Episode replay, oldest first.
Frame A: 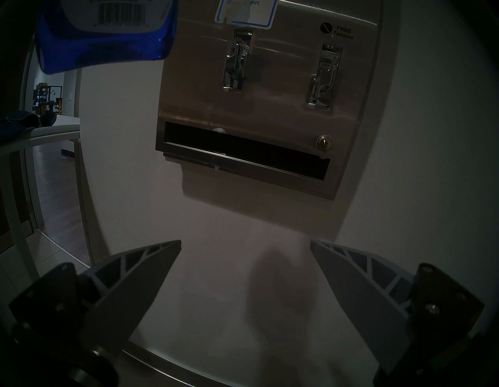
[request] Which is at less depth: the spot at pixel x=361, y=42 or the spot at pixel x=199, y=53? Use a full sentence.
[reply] For the spot at pixel x=361, y=42 versus the spot at pixel x=199, y=53, closer to the camera is the spot at pixel x=361, y=42.
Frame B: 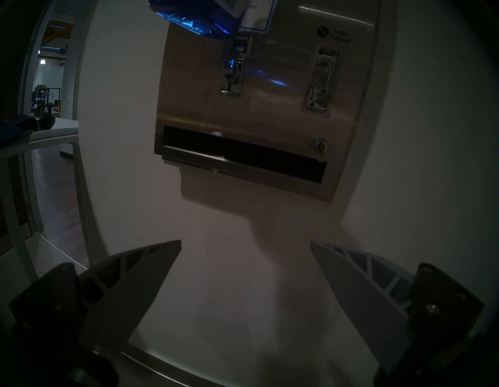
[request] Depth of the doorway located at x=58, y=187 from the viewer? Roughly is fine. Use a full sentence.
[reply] Relative to the camera, the doorway located at x=58, y=187 sits at a depth of 211 cm.
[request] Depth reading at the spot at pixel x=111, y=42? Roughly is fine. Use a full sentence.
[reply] The spot at pixel x=111, y=42 sits 34 cm from the camera.
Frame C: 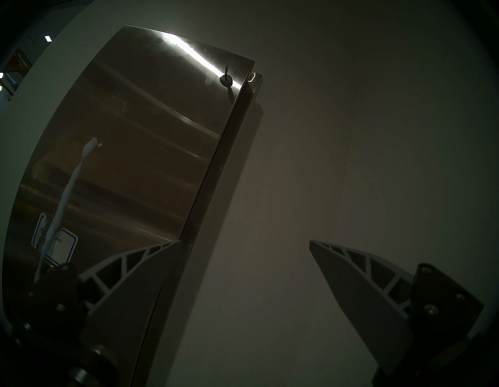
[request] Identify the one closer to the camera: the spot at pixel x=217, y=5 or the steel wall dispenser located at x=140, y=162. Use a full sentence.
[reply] In the comparison between the spot at pixel x=217, y=5 and the steel wall dispenser located at x=140, y=162, the closer to the camera is the steel wall dispenser located at x=140, y=162.
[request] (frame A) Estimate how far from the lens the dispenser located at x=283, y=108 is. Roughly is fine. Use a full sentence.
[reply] The distance between the lens and the dispenser located at x=283, y=108 is 26 cm.
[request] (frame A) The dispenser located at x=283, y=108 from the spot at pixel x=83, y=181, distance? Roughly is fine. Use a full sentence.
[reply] A straight line from the dispenser located at x=283, y=108 to the spot at pixel x=83, y=181 would be 56 cm long.
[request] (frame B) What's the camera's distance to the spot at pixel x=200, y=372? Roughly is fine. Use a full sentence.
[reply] The photo places the spot at pixel x=200, y=372 at a depth of 62 cm.
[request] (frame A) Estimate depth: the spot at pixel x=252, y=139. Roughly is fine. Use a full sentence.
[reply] The spot at pixel x=252, y=139 lies at roughly 28 cm from the camera.
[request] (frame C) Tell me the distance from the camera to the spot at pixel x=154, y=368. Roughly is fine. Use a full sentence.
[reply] The camera sees the spot at pixel x=154, y=368 at a depth of 26 cm.
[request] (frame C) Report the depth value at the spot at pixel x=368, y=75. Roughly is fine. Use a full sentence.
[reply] Seen from the camera, the spot at pixel x=368, y=75 lies at a depth of 47 cm.
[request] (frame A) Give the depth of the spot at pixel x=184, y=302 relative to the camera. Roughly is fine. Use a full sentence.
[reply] The distance from the camera to the spot at pixel x=184, y=302 is 51 cm.
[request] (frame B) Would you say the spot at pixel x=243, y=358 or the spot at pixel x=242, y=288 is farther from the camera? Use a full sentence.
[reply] Of the spot at pixel x=243, y=358 and the spot at pixel x=242, y=288, the one with the larger depth is the spot at pixel x=243, y=358.
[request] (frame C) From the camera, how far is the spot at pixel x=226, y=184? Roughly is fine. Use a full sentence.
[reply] Relative to the camera, the spot at pixel x=226, y=184 sits at a depth of 35 cm.
